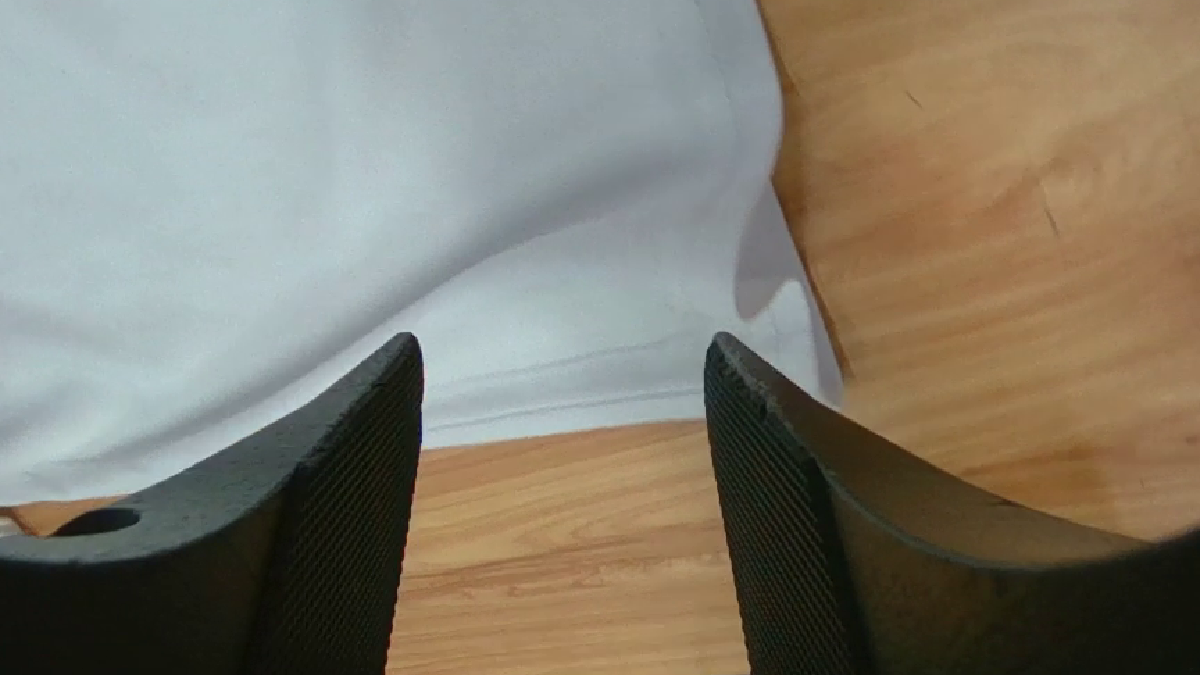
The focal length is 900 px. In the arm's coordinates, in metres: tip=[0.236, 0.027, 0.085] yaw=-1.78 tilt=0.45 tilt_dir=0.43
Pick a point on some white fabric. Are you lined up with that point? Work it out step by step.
White fabric: at (234, 65)
Going straight down, the gripper lands at: (659, 153)
Gap right in the picture ≈ -0.112 m
Gap up in the picture ≈ 0.012 m
Picture right, in the arm's axes = (cos(yaw), sin(yaw)) = (cos(-1.78), sin(-1.78)) = (-0.208, -0.978)
Picture up, in the arm's axes = (-sin(yaw), cos(yaw)) = (0.978, -0.208)
Move = gap right · picture right + gap up · picture up = -0.112 · (-0.208, -0.978) + 0.012 · (0.978, -0.208) = (0.035, 0.107) m
New position = tip + move = (0.236, 0.027) + (0.035, 0.107) = (0.271, 0.134) m
Distance to move = √(0.035² + 0.107²) = 0.113 m
Lined up (within 0.02 m)? 0.113 ≥ 0.02, so no
